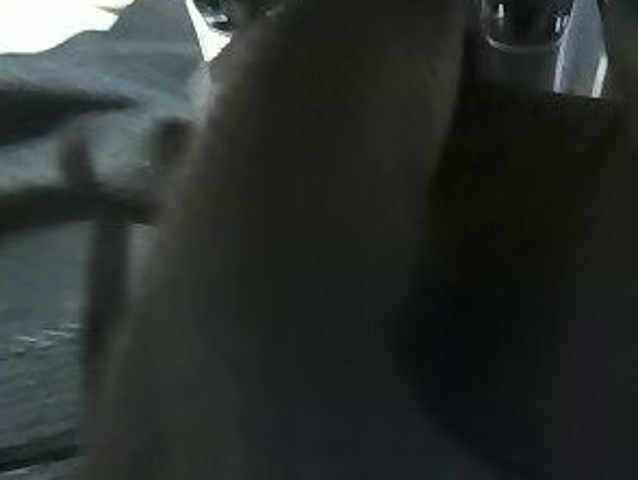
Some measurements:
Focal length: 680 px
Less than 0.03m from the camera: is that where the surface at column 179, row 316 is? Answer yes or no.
No

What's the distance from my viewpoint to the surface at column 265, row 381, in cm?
Roughly 6.9cm

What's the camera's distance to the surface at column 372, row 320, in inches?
Roughly 2.6in

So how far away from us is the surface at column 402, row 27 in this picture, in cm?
Roughly 7.6cm

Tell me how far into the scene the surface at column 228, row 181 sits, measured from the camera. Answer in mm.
Roughly 67mm

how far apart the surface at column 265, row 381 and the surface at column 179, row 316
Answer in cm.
Roughly 1.0cm

